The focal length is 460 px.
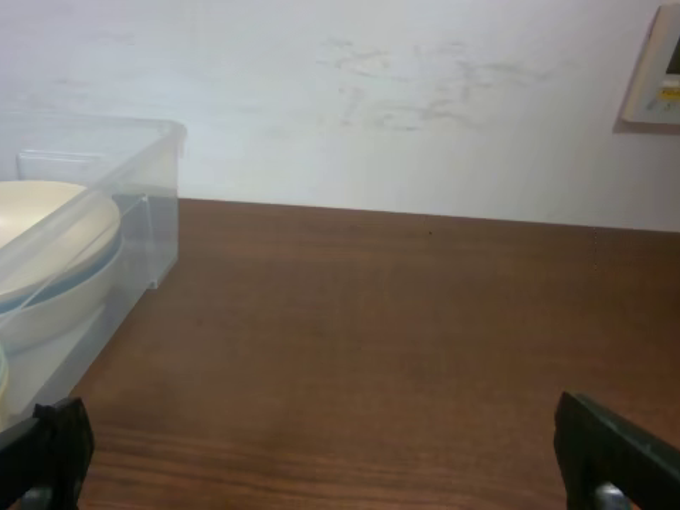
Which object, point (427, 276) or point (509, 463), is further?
point (427, 276)

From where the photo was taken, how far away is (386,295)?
0.446 meters

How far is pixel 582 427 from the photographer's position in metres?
0.084

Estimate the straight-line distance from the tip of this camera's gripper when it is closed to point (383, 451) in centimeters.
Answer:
21.7

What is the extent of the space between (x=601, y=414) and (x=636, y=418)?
0.311 meters

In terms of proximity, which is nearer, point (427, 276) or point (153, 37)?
point (427, 276)

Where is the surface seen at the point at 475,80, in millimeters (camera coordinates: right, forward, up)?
(156, 541, 203)

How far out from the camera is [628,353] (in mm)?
398

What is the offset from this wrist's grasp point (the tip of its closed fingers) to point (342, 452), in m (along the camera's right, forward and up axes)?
(0.007, 0.191, -0.088)

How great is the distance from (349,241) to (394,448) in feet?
0.937

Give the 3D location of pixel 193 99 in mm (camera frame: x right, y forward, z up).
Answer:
(-182, 557, 192)

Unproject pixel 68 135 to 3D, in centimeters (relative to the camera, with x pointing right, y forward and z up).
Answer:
(-27.3, 44.3, 12.0)

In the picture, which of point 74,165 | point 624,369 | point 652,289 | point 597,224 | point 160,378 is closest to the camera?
point 160,378

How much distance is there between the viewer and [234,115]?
0.565 meters

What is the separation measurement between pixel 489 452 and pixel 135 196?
0.307 m

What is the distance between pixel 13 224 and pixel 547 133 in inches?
23.27

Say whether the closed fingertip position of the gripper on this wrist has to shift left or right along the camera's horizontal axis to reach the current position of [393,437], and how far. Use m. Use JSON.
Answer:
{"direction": "right", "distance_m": 0.040}

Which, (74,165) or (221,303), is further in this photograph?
(74,165)

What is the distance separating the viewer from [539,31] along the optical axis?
51.5 cm

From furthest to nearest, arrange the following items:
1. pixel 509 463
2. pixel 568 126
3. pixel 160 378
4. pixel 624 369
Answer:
pixel 568 126 → pixel 624 369 → pixel 160 378 → pixel 509 463

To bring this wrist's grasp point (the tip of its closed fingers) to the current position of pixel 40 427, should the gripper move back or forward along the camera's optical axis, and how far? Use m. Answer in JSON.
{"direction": "back", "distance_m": 0.017}

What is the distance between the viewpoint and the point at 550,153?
22.84 inches

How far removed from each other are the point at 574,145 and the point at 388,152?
224 mm

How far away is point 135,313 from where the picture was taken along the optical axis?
0.388 meters

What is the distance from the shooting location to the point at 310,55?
53.1 cm

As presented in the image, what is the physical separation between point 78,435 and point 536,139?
0.590m

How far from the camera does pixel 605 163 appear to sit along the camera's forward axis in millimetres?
585
